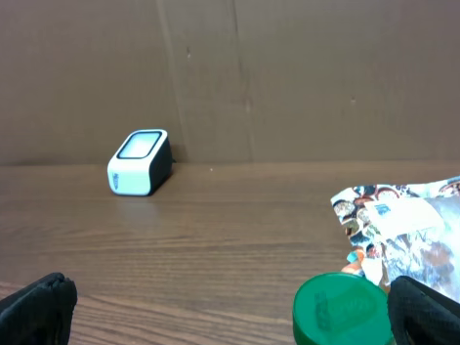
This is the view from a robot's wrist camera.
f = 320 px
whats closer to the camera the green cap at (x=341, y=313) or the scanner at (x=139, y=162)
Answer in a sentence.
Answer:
The green cap at (x=341, y=313) and the scanner at (x=139, y=162) differ in depth, and the closer of them is the green cap.
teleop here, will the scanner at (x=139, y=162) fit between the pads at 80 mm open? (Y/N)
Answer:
N
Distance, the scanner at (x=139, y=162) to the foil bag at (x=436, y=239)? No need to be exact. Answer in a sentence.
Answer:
The distance separating the scanner at (x=139, y=162) and the foil bag at (x=436, y=239) is roughly 471 mm.
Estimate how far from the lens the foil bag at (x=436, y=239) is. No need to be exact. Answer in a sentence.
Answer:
The distance between the lens and the foil bag at (x=436, y=239) is 245 mm.
